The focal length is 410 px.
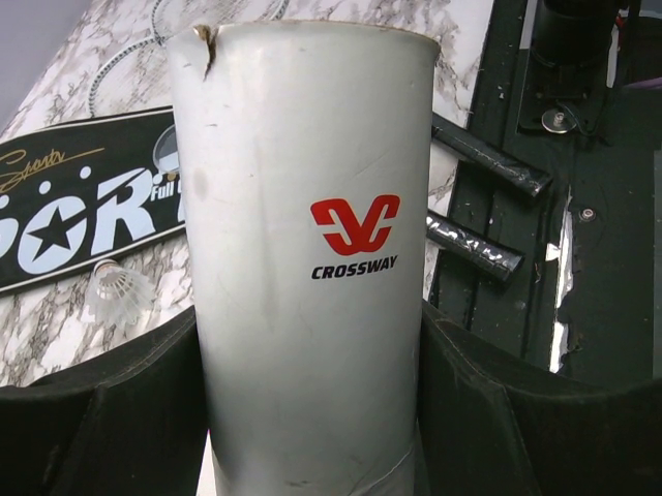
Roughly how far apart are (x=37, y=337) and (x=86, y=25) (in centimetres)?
57.1

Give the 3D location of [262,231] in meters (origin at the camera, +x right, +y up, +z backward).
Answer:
(-0.014, 0.004, -0.080)

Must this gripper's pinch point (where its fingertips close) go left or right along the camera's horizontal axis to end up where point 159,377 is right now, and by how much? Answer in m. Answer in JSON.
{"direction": "left", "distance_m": 0.032}

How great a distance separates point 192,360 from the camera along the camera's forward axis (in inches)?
4.29

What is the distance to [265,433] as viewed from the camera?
94 mm

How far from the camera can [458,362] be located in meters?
0.086

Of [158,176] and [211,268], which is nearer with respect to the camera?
[211,268]

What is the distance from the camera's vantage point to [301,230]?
0.080m

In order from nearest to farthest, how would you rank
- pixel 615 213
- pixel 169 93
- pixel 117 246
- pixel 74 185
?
pixel 615 213
pixel 117 246
pixel 74 185
pixel 169 93

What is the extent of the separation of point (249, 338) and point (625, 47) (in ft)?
1.569

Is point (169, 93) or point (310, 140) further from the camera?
point (169, 93)

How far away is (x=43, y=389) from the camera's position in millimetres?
66

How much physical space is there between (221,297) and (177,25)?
26.82 inches

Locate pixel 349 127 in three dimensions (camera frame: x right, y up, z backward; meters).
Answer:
(0.003, 0.024, -0.076)

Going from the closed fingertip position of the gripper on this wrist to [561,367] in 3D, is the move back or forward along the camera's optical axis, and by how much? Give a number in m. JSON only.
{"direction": "forward", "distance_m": 0.143}

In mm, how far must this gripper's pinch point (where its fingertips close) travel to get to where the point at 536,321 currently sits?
232

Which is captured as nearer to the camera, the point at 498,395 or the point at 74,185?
the point at 498,395

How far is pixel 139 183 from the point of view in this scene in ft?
1.553

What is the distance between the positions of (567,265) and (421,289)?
0.885ft

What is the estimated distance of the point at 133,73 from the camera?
599 millimetres

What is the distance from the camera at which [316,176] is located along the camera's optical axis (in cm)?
7.8

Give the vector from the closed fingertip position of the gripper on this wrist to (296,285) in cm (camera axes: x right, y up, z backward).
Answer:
(-0.1, 1.2, 6.6)

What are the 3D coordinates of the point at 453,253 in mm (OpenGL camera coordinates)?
(102, -1, -346)

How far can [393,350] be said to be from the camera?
97 mm

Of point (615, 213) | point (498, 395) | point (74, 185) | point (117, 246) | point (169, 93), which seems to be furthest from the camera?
point (169, 93)

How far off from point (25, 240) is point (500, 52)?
0.593m

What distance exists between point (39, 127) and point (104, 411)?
28.22 inches
